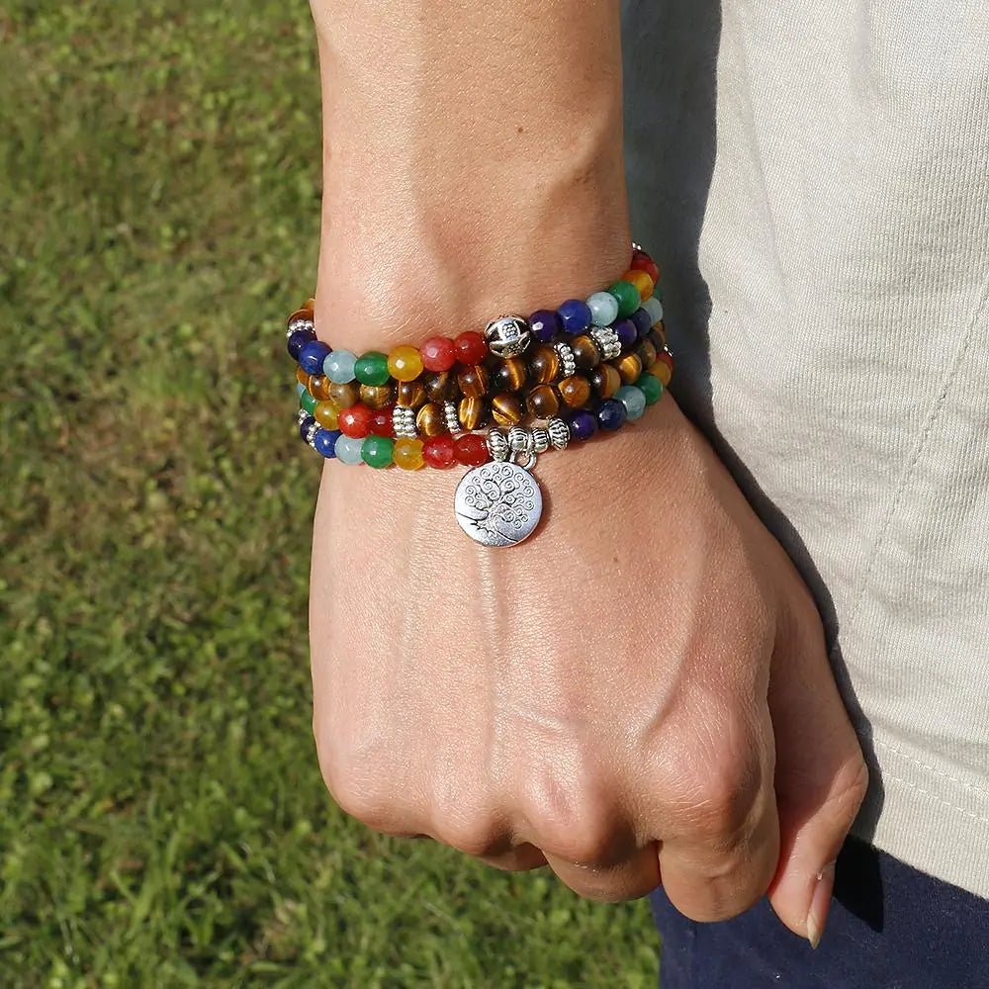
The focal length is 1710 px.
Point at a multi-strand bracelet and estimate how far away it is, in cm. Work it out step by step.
Position in the image: (492, 393)
Endpoints: (302, 437), (670, 357)
Size in pixels = √((670 - 302)² + (437 - 357)²) = 377 px
True size ≈ 6.9 cm
Depth = focal length · true size / size in pixels = 1710 · 6.9 / 377 = 31.3 cm
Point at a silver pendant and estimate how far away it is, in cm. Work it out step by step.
Position in the image: (498, 503)
Endpoints: (454, 509), (542, 497)
Size in pixels = √((542 - 454)² + (509 - 497)²) = 89 px
True size ≈ 1.6 cm
Depth = focal length · true size / size in pixels = 1710 · 1.6 / 89 = 30.7 cm
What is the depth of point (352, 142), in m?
0.302
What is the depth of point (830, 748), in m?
0.324
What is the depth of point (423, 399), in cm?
31.0
